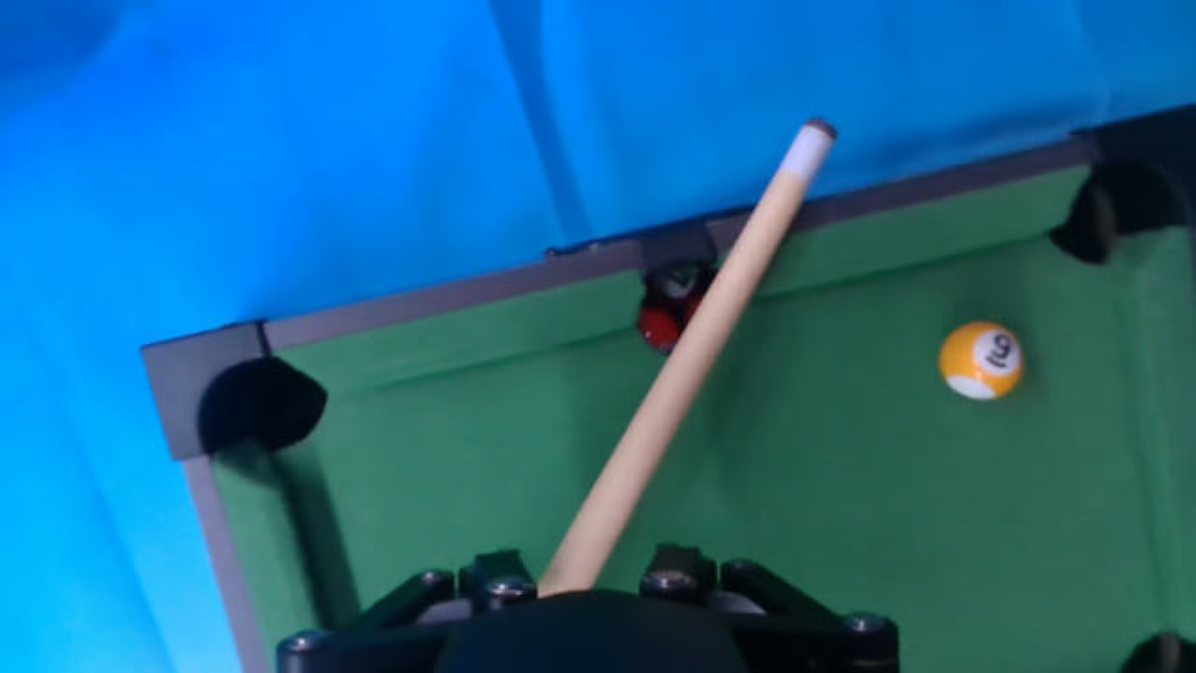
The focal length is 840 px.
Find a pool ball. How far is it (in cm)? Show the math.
Pixel: (982, 361)
Edge pixels: (981, 322), (981, 399)
Apparent size = 399 - 322 = 77 px
Real size ~ 2.5 cm
Distance = focal length * real size / apparent size = 840 * 2.5 / 77 = 27.3 cm
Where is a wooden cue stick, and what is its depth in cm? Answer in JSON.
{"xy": [692, 356], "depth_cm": 26.5}
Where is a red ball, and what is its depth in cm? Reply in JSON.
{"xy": [656, 328], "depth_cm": 31.4}
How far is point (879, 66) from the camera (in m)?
0.337
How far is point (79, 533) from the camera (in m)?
0.346
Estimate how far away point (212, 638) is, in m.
0.354
